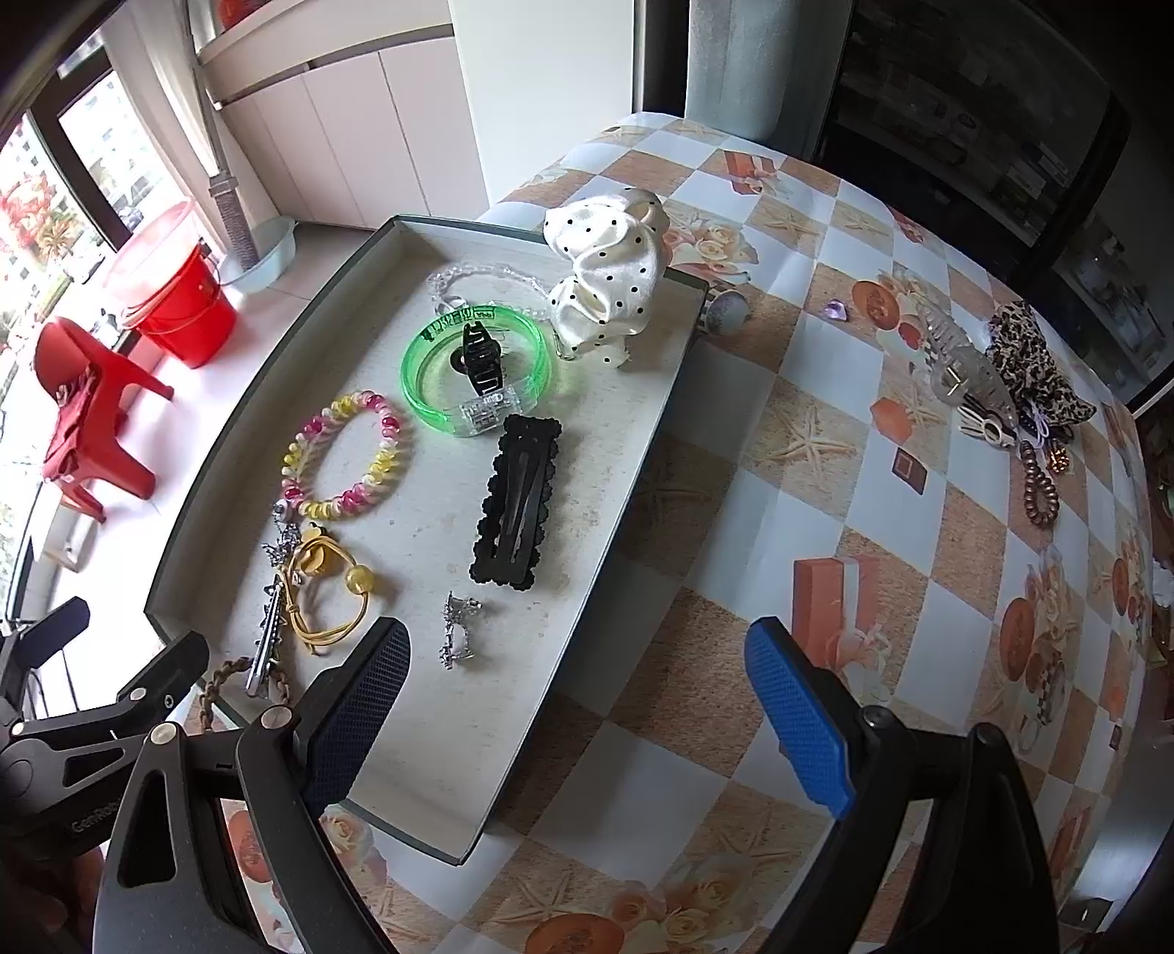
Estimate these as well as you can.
Supposing the image were spun a quarter turn twice, would the black snap clip lie to the left or right of the purple gem?

right

Of the two upright gridlines in a rule-of-thirds overlay, which one, right or left, is closer to the purple gem?

right

